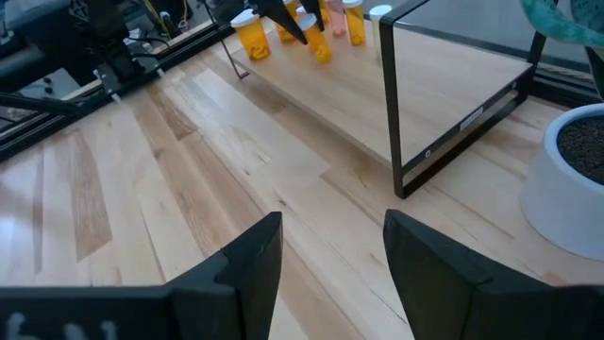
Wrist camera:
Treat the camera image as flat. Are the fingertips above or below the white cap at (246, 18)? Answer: below
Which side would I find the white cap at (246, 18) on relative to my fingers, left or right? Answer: left
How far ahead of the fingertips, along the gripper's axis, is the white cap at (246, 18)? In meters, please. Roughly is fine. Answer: 0.41
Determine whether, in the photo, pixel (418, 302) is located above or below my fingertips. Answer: below
